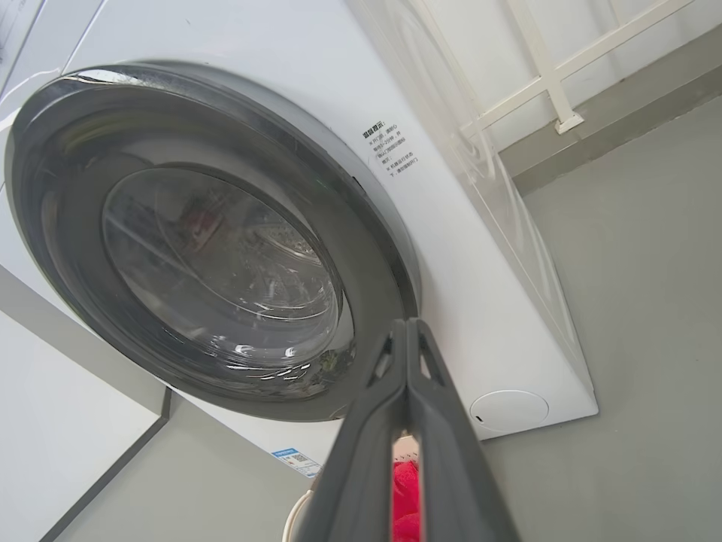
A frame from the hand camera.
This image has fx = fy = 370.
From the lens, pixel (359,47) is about 10.4 inches away.
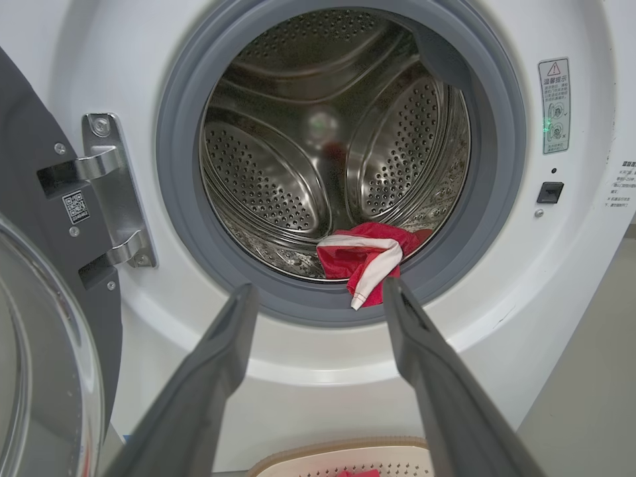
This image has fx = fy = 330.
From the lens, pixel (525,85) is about 9.6 inches away.
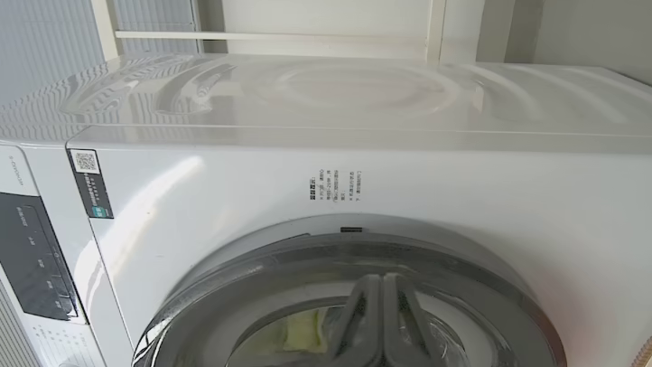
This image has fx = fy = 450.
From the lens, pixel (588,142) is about 14.5 inches away.
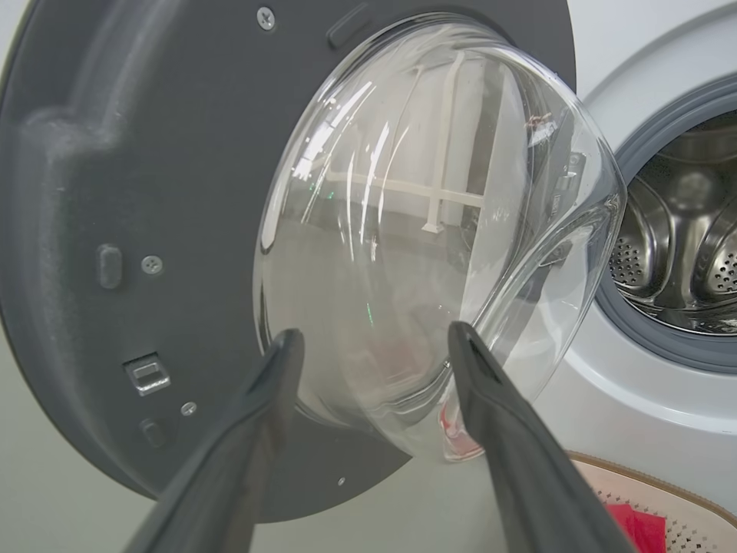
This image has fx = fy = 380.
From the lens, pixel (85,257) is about 4.8 inches away.
